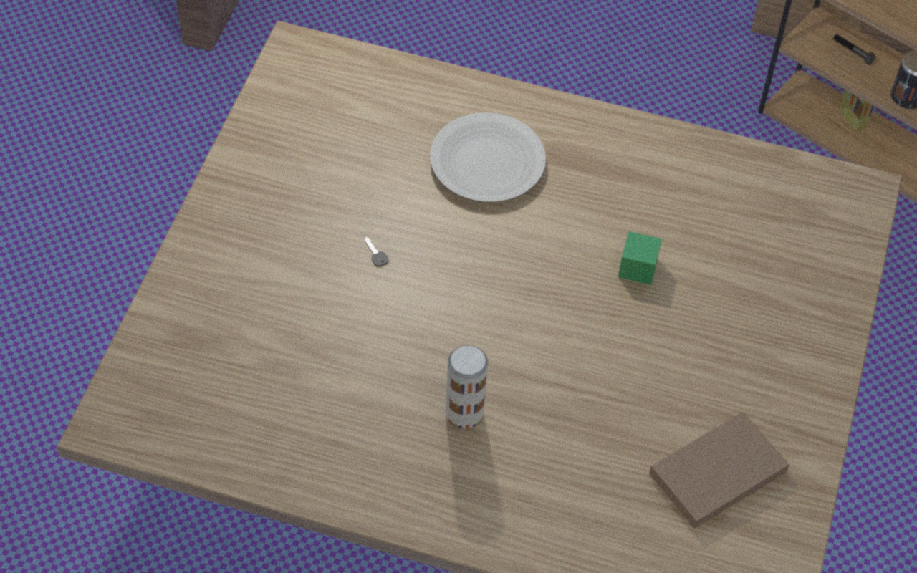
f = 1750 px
The z-distance from the camera to the key located at (x=377, y=255) is 2.55 meters.
Comparing how far pixel (x=476, y=64) and the block located at (x=640, y=258) are from the camera, the nearer is the block located at (x=640, y=258).
Pixel (x=796, y=290) appears at a camera distance of 2.54 meters.
In the depth comparison of pixel (x=860, y=415) and the can located at (x=466, y=386), the closer one is the can located at (x=466, y=386).
